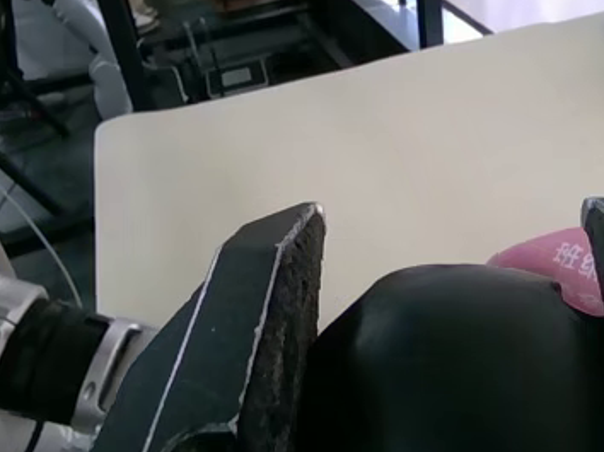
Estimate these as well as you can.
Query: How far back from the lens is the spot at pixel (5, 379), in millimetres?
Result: The depth is 361 millimetres.
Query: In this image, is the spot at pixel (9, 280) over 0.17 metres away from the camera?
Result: yes
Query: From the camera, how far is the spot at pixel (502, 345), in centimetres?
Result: Somewhere near 7.3 centimetres.
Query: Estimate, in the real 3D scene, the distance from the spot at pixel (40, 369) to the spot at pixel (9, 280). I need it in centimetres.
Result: Roughly 5.6 centimetres in a straight line.
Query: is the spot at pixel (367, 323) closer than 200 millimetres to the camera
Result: yes
